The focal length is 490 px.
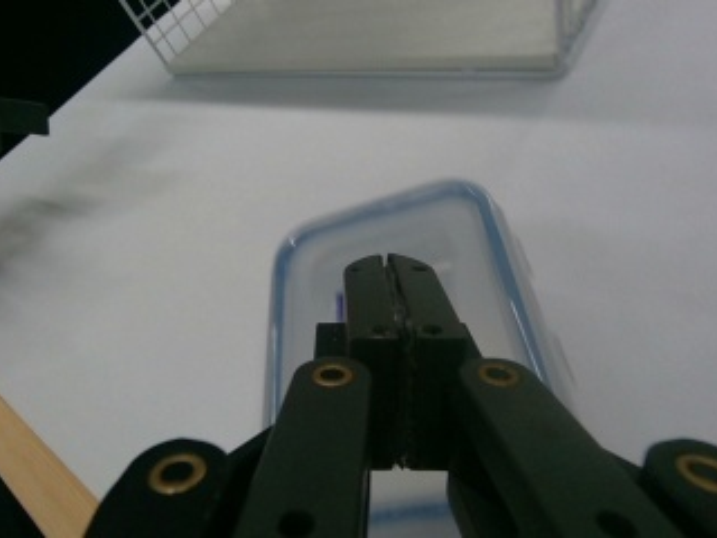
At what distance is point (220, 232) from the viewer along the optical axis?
31.9cm

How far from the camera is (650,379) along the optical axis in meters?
0.18

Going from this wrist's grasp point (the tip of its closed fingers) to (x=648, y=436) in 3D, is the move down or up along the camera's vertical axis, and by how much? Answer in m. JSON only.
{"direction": "down", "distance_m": 0.051}

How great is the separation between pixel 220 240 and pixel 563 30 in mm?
243

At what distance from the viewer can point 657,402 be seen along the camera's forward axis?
0.573ft

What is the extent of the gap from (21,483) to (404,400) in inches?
11.68

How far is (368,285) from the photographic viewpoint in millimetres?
103

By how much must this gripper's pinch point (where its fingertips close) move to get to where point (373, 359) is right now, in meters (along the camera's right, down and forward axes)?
(-0.003, 0.009, -0.032)

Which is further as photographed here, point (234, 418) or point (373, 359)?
point (234, 418)

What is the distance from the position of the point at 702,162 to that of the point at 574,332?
0.10 metres

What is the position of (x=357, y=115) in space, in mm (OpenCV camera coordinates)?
(-1, -108, 343)

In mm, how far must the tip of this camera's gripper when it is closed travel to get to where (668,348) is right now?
133

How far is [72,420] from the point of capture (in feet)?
0.87

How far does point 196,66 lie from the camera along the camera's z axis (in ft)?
1.54

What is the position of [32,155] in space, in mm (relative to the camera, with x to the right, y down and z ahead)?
(-352, -122, 512)

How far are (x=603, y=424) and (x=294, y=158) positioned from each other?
9.80 inches

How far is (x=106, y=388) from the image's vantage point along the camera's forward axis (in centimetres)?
27.1

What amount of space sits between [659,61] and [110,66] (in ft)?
1.93

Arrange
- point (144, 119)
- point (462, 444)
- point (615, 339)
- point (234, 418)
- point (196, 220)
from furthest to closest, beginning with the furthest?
point (144, 119) > point (196, 220) > point (234, 418) > point (615, 339) > point (462, 444)

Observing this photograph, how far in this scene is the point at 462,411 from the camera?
69mm

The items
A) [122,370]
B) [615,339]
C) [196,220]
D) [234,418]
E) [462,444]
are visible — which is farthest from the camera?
[196,220]

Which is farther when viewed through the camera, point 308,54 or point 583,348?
point 308,54

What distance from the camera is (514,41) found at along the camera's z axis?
0.997 feet

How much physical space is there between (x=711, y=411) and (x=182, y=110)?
0.44 meters

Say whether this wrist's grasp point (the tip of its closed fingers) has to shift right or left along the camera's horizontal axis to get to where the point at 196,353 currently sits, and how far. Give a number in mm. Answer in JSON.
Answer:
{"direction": "left", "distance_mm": 94}

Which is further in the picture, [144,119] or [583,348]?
[144,119]

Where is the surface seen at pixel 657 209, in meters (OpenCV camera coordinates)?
(0.132, -0.026, 0.218)
